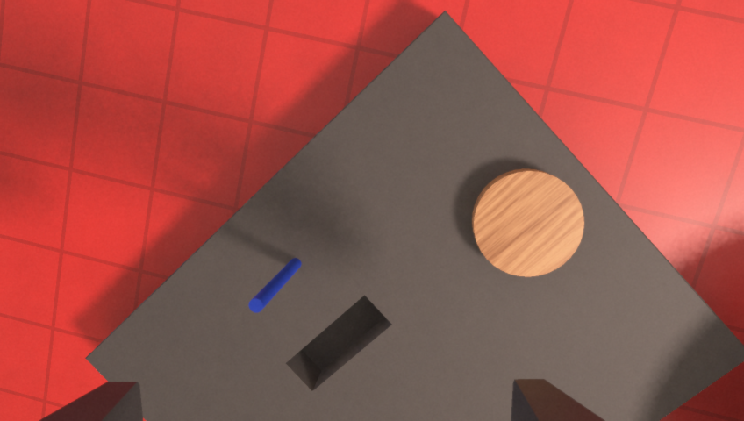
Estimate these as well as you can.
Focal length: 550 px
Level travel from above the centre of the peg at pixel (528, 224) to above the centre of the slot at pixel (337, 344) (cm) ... 8.1
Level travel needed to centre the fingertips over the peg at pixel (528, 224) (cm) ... 6.6
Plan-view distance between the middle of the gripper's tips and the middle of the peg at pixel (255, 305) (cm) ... 3.0
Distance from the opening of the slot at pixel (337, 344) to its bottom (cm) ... 1.7
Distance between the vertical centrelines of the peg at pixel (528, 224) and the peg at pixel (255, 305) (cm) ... 8.2
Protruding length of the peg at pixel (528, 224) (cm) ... 0.8
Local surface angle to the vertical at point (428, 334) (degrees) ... 90
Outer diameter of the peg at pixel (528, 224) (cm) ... 3.5
